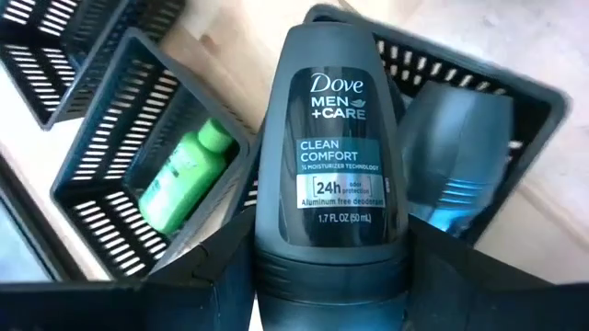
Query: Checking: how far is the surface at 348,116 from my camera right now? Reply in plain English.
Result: Relative to the camera, the surface at 348,116 sits at a depth of 80 mm.
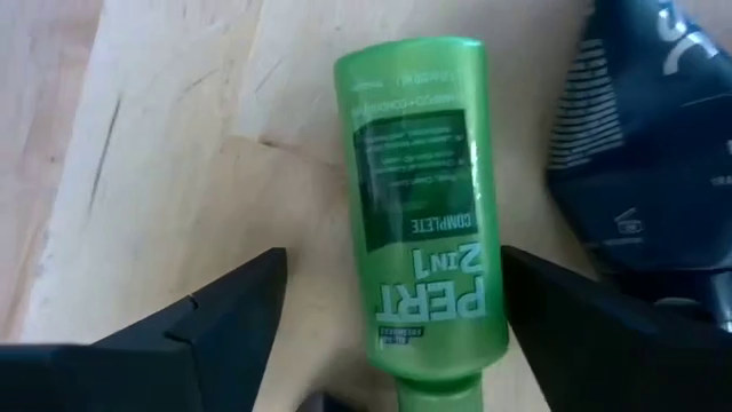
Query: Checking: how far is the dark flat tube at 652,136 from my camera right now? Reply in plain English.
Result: Relative to the camera, the dark flat tube at 652,136 sits at a depth of 86 mm.
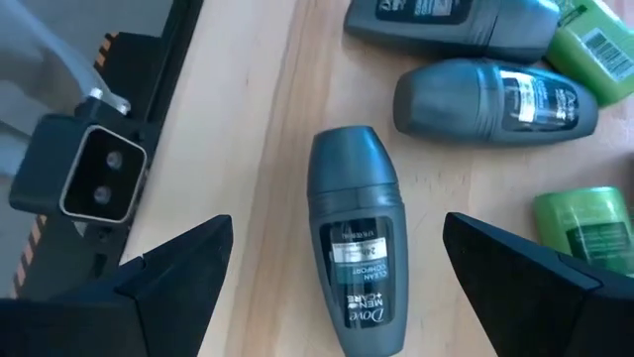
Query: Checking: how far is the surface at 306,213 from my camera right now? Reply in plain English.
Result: Relative to the camera, the surface at 306,213 sits at a depth of 183 mm.
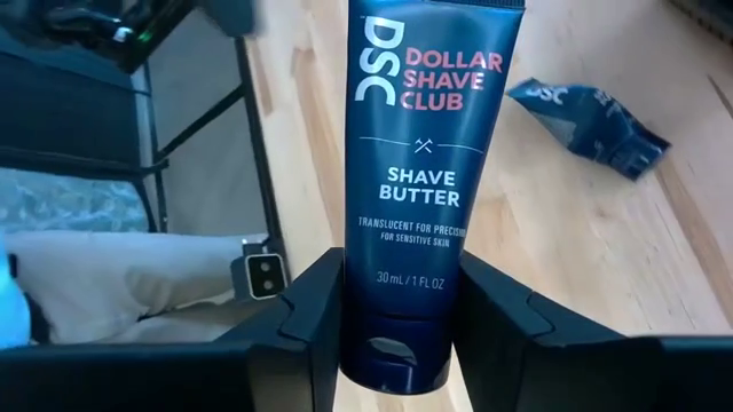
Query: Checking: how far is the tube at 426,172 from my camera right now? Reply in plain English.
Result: Relative to the camera, the tube at 426,172 sits at a depth of 79 mm.
